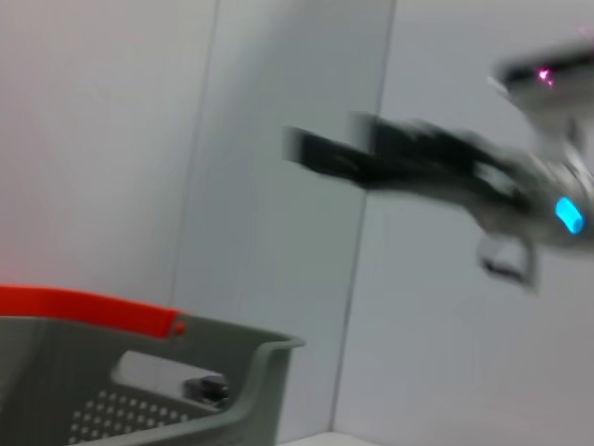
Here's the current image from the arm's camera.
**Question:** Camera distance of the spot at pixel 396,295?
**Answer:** roughly 37.7 inches

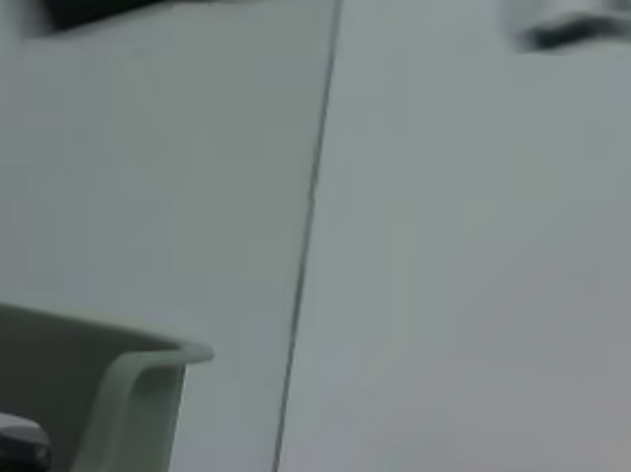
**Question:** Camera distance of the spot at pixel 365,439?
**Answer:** roughly 38.1 inches

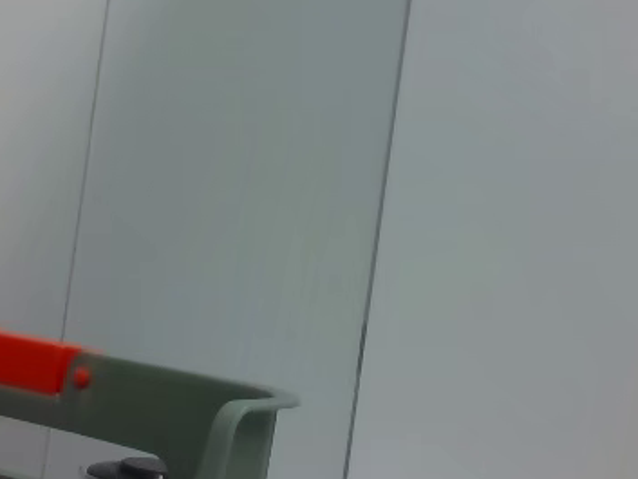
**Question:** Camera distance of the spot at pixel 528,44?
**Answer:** roughly 37.6 inches

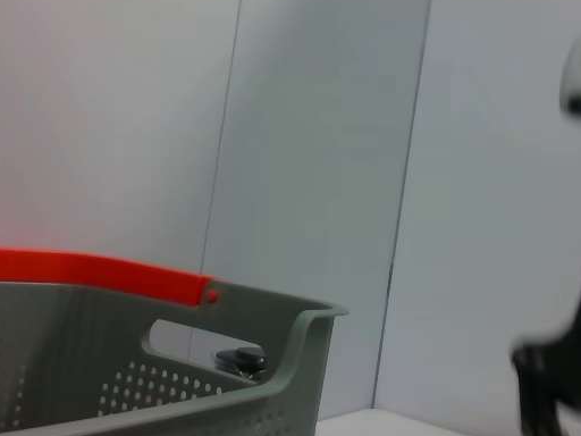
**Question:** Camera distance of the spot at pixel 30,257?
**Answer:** roughly 19.7 inches

